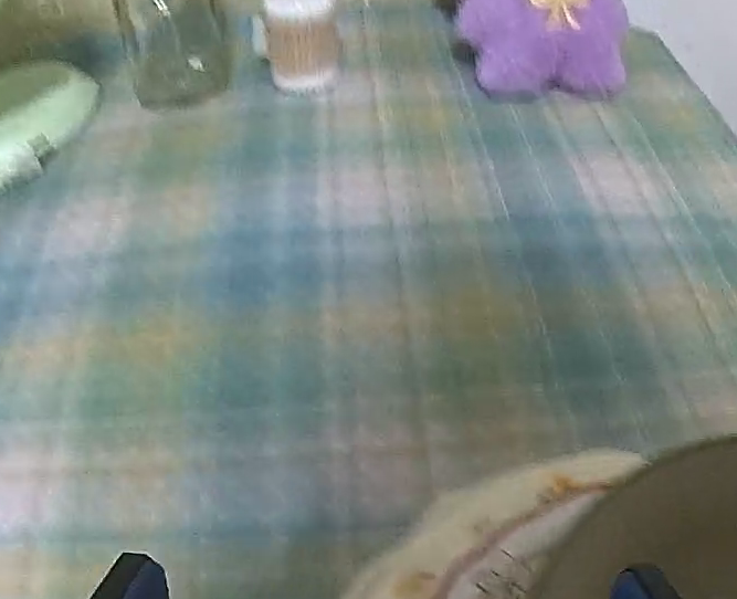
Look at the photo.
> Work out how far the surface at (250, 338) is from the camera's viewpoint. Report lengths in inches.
13.2 in
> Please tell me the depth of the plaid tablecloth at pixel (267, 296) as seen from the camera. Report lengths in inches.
14.0 in
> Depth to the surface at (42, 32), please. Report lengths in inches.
22.4 in
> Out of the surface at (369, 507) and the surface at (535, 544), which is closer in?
the surface at (535, 544)
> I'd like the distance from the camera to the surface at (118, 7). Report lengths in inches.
17.2 in
